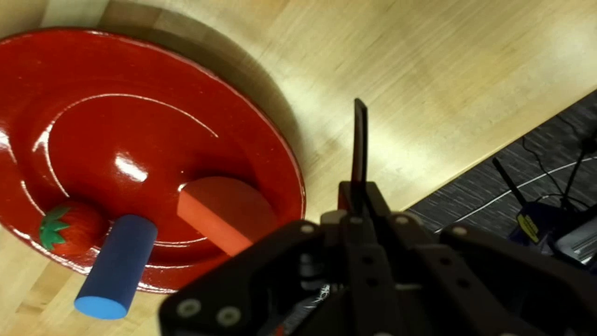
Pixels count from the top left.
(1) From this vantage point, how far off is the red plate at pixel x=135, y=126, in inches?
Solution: approx. 9.8in
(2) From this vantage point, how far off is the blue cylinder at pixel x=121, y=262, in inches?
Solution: approx. 10.8in
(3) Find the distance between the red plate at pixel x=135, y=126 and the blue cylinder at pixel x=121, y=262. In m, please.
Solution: approx. 0.111m
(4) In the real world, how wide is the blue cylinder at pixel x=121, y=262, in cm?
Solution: approx. 3.9cm
